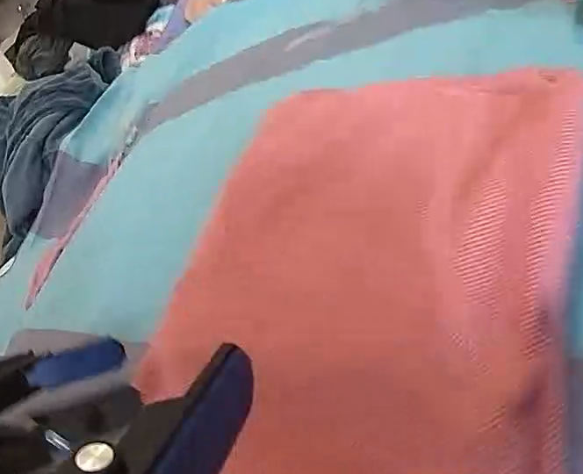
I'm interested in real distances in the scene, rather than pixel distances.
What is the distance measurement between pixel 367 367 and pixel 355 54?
275 mm

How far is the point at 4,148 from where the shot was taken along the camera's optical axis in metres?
1.244

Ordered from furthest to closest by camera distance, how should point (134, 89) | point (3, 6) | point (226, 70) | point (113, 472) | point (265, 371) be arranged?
1. point (3, 6)
2. point (134, 89)
3. point (226, 70)
4. point (265, 371)
5. point (113, 472)

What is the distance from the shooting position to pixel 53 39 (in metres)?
1.322

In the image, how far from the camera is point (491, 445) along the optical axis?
5.63 inches

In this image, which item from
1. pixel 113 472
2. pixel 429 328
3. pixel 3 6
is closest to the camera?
pixel 113 472

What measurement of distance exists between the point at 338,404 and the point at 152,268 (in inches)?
7.94

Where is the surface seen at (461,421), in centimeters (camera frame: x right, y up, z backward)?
(5.0, -5.8, -15.5)

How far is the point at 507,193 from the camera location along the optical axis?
19.1 cm

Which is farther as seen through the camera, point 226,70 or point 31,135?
point 31,135

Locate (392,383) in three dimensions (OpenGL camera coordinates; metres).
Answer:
(0.034, -0.052, -0.184)

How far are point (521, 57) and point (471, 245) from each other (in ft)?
0.478

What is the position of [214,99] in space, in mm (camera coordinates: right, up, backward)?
(-78, 129, -508)

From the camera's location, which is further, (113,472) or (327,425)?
(327,425)

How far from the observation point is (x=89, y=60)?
1211 millimetres

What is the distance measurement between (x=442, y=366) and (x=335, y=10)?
0.632 metres

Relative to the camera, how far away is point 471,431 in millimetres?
151

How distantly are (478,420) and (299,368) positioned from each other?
3.31 inches

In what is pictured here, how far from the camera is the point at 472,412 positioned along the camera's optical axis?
0.154m

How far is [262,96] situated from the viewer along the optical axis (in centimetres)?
44.1

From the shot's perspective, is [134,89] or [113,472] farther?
[134,89]

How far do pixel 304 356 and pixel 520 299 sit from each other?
0.310ft

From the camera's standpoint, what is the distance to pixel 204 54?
781 millimetres
